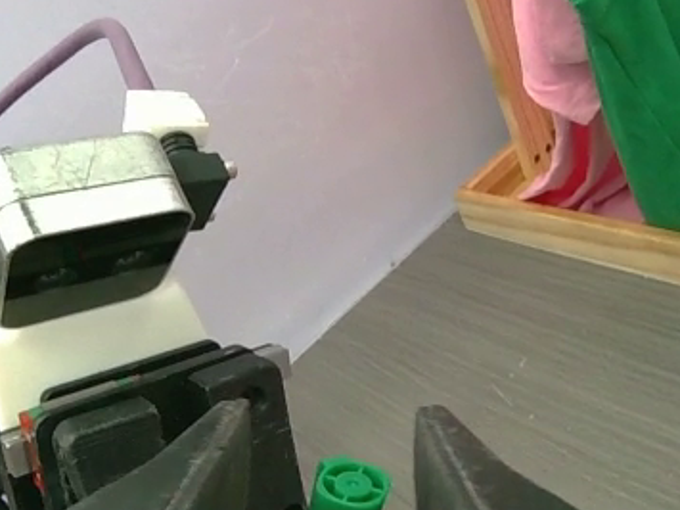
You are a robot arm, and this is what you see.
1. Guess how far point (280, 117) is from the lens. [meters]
It's about 0.836 meters away.
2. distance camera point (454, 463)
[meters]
The camera is 0.105 meters from point (454, 463).
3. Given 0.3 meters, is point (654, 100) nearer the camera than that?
No.
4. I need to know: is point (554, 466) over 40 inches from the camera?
No.
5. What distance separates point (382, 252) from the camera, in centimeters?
95.3 centimeters or so.
